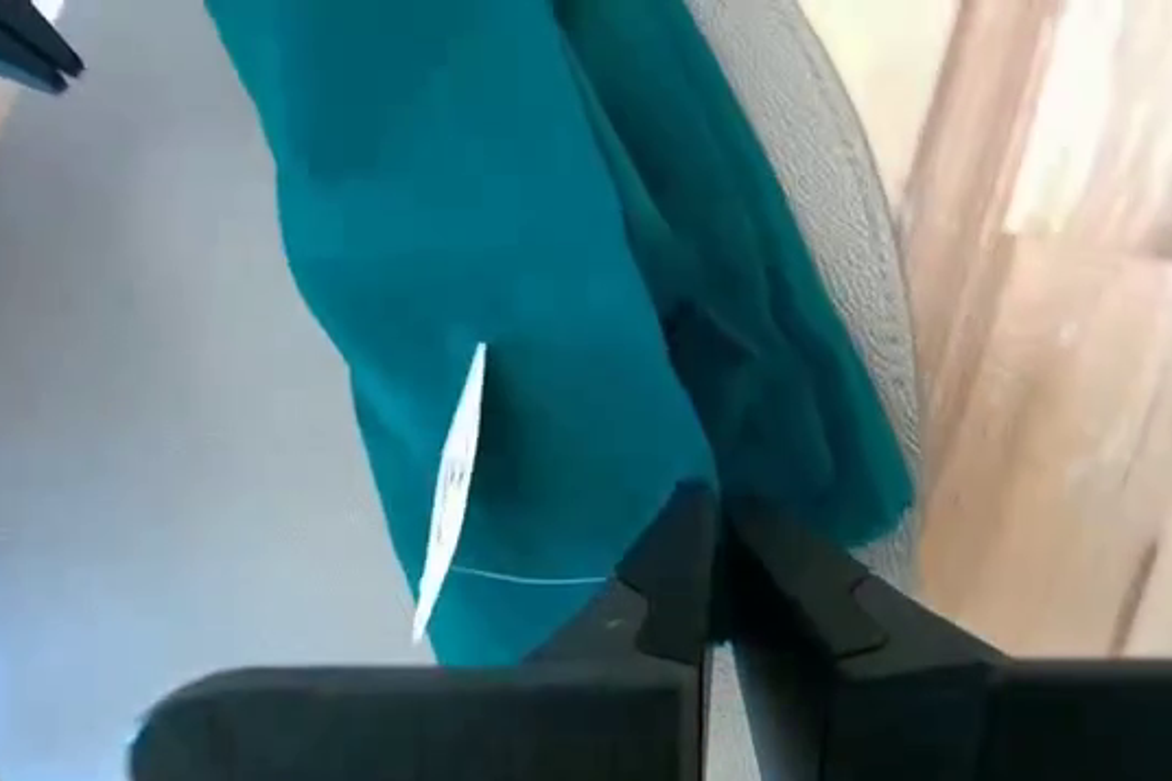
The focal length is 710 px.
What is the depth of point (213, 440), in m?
0.219
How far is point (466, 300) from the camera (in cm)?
15.6
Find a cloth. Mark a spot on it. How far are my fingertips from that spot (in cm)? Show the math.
Where the fingertips would meet: at (720, 517), depth ≈ 10.9 cm
Cloth: at (593, 329), depth ≈ 14.4 cm
Forward = object depth - fingertip depth = 14.4 - 10.9 = 3.5 cm
Right of the fingertips ≈ -2.2 cm
Down from the fingertips ≈ -3.2 cm
Distance = √(forward² + right² + down²) = √(3.5² + (-2.2)² + (-3.2)²) = 5.2 cm
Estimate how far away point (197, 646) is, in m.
0.219
